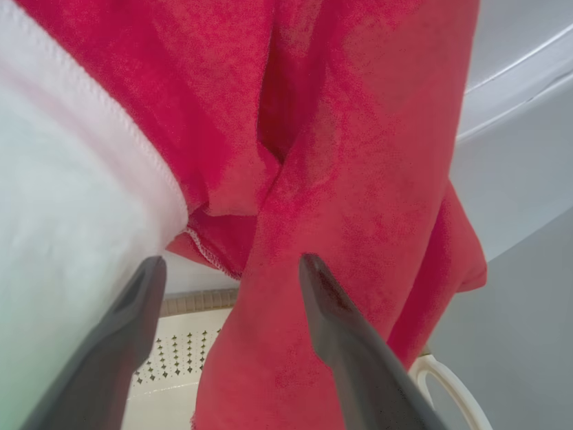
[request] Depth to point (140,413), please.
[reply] around 29.3 cm
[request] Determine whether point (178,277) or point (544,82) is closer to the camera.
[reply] point (544,82)
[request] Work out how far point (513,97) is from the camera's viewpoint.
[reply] around 14.6 cm
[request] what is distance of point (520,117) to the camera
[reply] around 15.4 cm
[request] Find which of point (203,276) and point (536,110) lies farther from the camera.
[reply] point (203,276)
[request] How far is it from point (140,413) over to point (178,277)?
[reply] around 17.9 cm
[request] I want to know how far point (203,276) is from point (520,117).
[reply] around 18.4 cm
